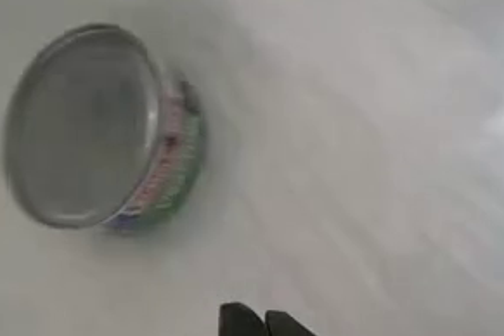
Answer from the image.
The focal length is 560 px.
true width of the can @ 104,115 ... 8.8 cm
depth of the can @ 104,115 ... 22.2 cm
